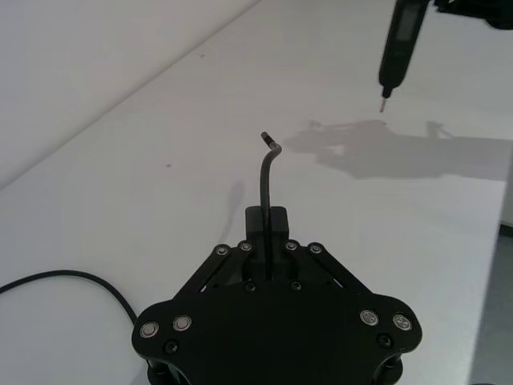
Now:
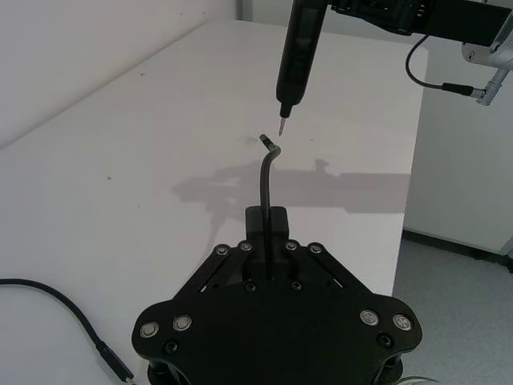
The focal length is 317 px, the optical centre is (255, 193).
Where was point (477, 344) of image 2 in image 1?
out of view
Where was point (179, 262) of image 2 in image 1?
hidden
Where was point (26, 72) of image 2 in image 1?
[91, 55]
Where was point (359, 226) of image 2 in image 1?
[455, 221]
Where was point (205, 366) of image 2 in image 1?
on the gripper
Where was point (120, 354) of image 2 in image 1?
hidden
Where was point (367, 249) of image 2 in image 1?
[466, 250]
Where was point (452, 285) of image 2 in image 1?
out of view
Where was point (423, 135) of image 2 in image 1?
out of view
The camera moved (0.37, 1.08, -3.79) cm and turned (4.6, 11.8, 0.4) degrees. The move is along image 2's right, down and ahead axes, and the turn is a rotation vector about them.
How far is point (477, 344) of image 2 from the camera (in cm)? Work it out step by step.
Same point in image 1: out of view, so can't triangulate
Depth ~ 87.2 cm
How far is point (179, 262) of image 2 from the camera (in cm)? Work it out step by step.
Same point in image 1: hidden, so can't triangulate
Depth ~ 30.0 cm
